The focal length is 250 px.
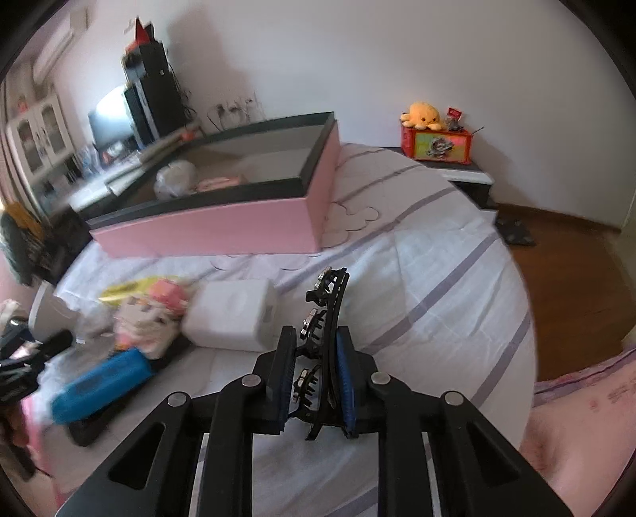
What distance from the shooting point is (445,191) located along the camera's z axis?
0.208 m

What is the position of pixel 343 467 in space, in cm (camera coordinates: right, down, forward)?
(1.3, 8.2, 7.9)

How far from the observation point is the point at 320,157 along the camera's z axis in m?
0.188

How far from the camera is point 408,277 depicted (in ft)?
0.476

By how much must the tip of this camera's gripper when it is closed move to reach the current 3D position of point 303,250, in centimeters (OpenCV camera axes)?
(-0.8, -5.2, 4.7)

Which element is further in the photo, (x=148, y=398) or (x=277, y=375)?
(x=148, y=398)

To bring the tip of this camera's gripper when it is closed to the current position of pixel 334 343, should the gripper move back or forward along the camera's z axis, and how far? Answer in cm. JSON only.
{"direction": "back", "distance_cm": 2.2}

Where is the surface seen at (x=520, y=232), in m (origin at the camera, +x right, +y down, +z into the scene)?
(1.248, -0.242, 1.071)

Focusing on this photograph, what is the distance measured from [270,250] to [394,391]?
0.137 meters

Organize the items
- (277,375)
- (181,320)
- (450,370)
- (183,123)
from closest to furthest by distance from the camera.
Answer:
(277,375) → (450,370) → (181,320) → (183,123)

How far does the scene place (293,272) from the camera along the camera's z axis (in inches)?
6.47

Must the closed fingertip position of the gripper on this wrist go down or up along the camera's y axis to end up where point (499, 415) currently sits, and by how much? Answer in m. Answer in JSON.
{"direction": "down", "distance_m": 0.032}

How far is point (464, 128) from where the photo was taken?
0.870 metres

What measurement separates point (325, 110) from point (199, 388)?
1.265 meters

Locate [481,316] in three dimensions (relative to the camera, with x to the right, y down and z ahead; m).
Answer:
(0.097, 0.025, 0.115)

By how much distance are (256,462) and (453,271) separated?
0.512 ft

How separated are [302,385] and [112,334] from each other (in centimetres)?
15.6

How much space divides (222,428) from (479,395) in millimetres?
111

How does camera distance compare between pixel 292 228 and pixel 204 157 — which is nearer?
pixel 292 228

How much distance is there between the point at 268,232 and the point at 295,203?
0.033 m

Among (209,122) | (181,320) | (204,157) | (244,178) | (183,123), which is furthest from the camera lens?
(209,122)

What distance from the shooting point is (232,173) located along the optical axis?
0.312 metres

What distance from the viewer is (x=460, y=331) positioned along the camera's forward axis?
0.371ft

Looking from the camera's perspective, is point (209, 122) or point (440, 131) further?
point (209, 122)

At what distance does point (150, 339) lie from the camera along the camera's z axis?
0.112 m

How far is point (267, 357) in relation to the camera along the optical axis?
3.77 inches

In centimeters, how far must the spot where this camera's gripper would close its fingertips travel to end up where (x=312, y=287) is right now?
3.6
